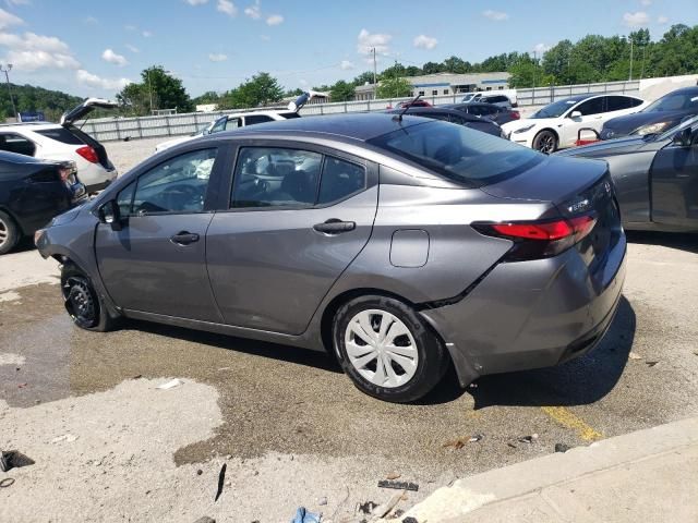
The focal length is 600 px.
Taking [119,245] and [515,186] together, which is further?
[119,245]

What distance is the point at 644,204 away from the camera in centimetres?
605

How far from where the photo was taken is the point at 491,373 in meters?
3.19

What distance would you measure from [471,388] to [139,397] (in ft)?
6.94

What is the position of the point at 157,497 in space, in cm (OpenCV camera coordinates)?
(-91, 112, 285)

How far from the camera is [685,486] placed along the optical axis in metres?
2.54

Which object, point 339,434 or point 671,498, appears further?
point 339,434

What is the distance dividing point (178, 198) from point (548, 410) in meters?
2.74

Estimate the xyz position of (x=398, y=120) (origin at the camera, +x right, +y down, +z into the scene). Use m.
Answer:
(0.33, -0.95, 4.06)

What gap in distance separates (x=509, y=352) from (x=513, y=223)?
0.66 metres

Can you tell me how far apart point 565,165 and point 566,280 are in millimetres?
1076

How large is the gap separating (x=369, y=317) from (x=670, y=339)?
2.20 m

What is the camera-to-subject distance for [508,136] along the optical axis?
15.9 metres

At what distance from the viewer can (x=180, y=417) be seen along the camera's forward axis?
3572 mm

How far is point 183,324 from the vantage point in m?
4.32

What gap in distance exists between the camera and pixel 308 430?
3.34m

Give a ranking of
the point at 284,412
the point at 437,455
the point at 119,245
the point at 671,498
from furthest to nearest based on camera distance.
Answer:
1. the point at 119,245
2. the point at 284,412
3. the point at 437,455
4. the point at 671,498

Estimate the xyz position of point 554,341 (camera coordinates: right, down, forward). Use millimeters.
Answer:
(1032, 402, 3023)

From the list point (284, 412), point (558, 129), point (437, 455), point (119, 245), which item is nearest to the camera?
point (437, 455)

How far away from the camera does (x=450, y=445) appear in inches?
121

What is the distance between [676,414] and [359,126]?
2446mm

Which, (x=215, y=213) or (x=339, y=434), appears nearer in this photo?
(x=339, y=434)

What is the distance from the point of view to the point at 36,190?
8.16m
